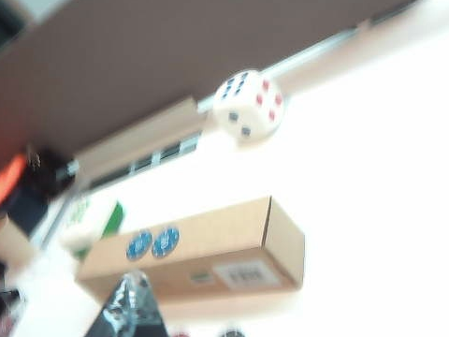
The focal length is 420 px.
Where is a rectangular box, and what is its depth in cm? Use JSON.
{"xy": [241, 248], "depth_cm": 40.4}
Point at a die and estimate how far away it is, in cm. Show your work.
Position in the image: (248, 108)
Opposite edges: (223, 126), (275, 84)
Span in pixels = √((275 − 223)² + (126 − 84)²) = 67 px
True span ≈ 10.5 cm
Depth = focal length × true span ÷ span in pixels = 420 × 10.5 ÷ 67 = 65.8 cm
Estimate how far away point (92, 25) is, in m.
0.820
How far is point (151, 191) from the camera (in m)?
0.768
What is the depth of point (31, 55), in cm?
90.7
